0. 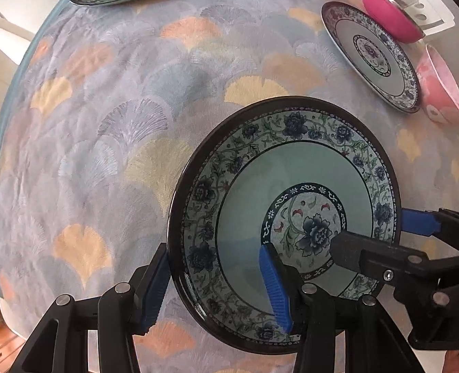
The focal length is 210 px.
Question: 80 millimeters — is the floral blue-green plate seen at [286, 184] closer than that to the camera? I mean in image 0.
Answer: No

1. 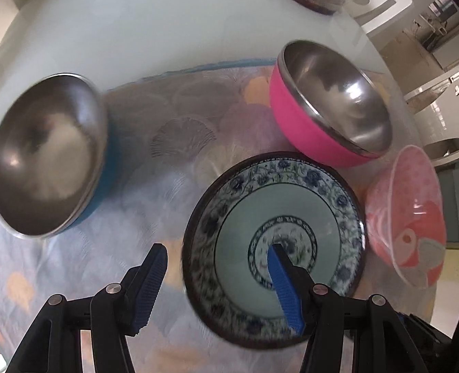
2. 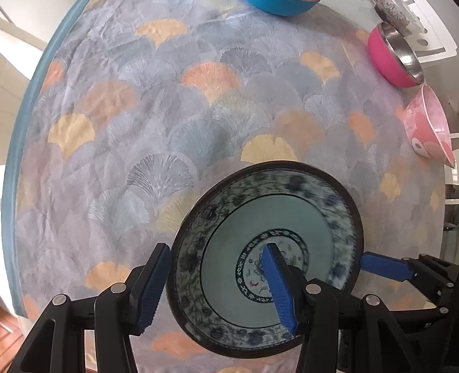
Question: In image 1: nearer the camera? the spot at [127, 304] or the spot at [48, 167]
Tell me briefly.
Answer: Going with the spot at [127, 304].

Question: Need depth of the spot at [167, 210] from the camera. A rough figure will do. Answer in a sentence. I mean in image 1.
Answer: I'd say 203 millimeters.

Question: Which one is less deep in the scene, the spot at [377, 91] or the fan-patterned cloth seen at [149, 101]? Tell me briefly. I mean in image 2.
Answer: The fan-patterned cloth seen at [149, 101].

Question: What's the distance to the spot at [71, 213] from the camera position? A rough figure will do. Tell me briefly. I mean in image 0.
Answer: 135 millimeters or so.

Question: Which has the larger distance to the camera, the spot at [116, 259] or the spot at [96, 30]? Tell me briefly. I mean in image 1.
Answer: Farther: the spot at [96, 30]

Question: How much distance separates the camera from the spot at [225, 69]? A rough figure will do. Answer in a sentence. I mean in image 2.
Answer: The depth is 185 millimeters.

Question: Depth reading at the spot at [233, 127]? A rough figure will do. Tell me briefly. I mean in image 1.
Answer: Close to 231 millimeters.

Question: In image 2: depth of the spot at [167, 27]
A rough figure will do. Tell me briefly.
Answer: Roughly 176 millimeters from the viewpoint.

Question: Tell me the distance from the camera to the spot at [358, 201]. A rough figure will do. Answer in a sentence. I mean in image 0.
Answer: The camera is 142 millimeters from the spot at [358, 201].

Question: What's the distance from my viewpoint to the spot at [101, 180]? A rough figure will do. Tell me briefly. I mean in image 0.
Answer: About 139 millimeters.

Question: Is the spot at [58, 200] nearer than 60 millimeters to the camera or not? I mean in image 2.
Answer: No

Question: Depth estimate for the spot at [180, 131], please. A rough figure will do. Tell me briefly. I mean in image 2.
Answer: Roughly 172 millimeters.

